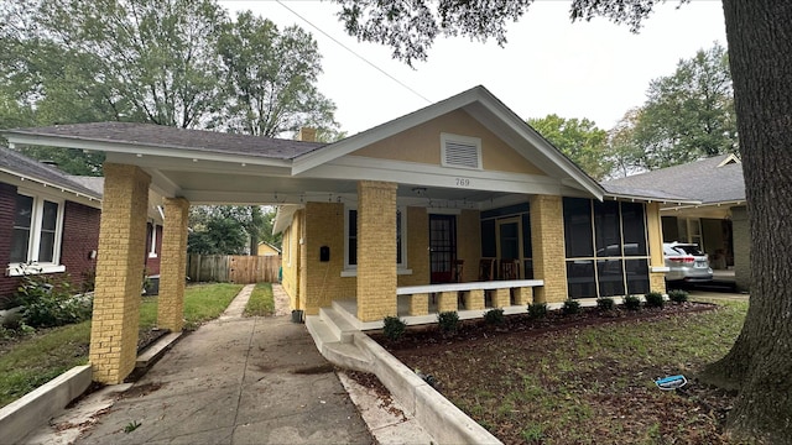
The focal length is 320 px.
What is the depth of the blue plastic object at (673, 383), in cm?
359.0
